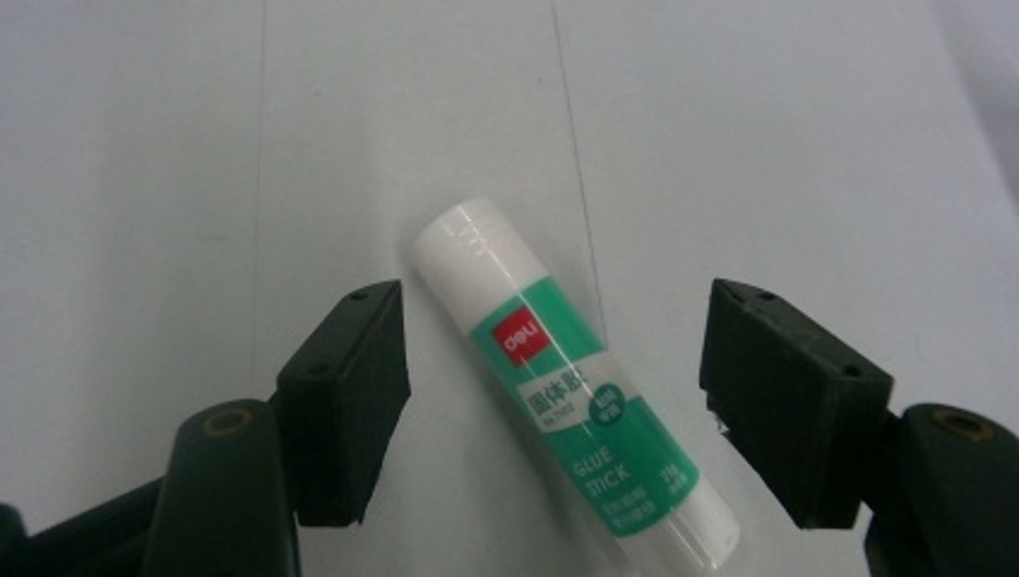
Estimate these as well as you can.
Query: Measure the green label for me, longest side. (in m) Format: JSON
Result: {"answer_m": 0.055}
Query: How wide is the green label from the gripper's point of view in m? Format: JSON
Result: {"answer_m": 0.021}
Query: How far does the green label lie from the point of view of this shot in m? Format: JSON
Result: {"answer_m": 0.114}
